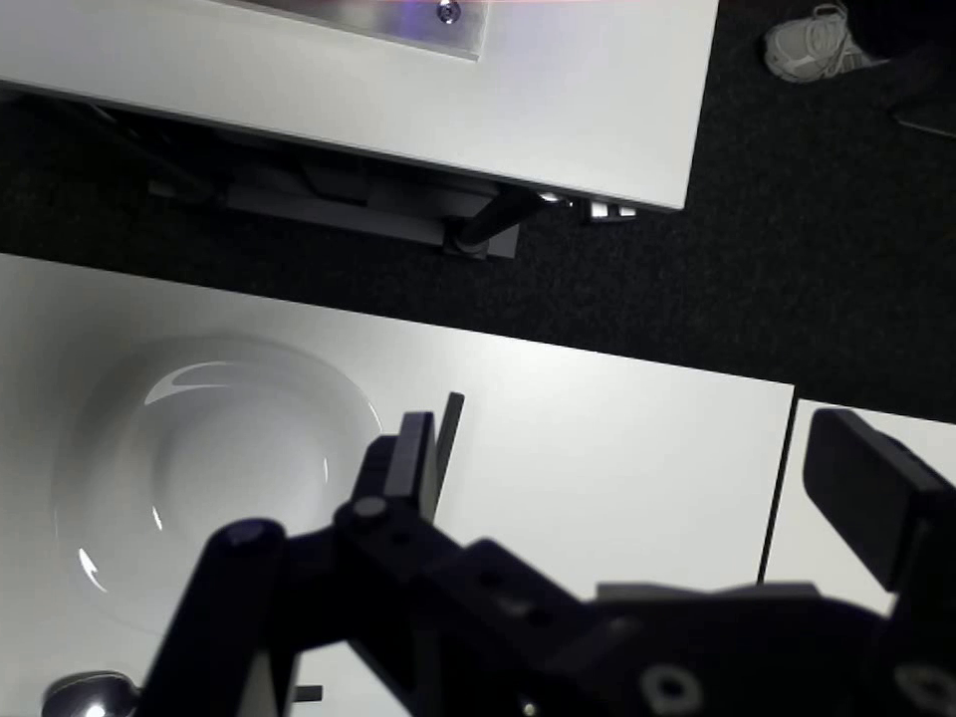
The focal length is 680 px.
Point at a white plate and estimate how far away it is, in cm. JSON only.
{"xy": [224, 429], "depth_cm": 49.6}
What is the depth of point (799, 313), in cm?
141.8
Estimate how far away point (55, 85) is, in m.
0.465
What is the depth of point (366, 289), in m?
1.287
